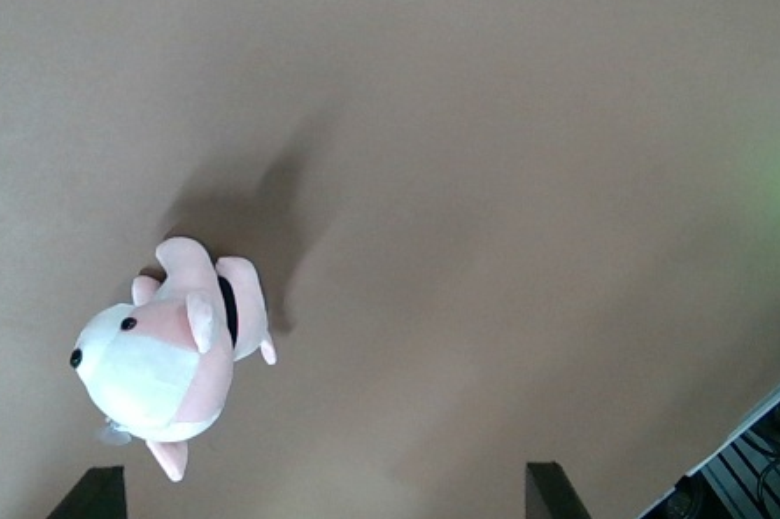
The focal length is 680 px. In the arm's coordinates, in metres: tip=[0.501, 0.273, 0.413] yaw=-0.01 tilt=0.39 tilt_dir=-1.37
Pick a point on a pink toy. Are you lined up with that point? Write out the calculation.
Pink toy: pixel (153, 360)
Where the gripper would land: (305, 51)
Offset right in the image ≈ -0.113 m
Offset up in the image ≈ -0.168 m
Image right, in the arm's axes = (cos(yaw), sin(yaw)) = (cos(-0.01), sin(-0.01)) = (1.000, -0.010)
Image up, in the arm's axes = (-sin(yaw), cos(yaw)) = (0.010, 1.000)
Move = offset right × image right + offset up × image up = -0.113 × (1.000, -0.010) + (-0.168) × (0.010, 1.000) = (-0.115, -0.167) m
Target = tip + move = (0.501, 0.273) + (-0.115, -0.167) = (0.386, 0.106) m
Length of the move = √((-0.115)² + (-0.167)²) = 0.203 m
Lined up (within 0.02 m)? 0.203 ≥ 0.02, so no
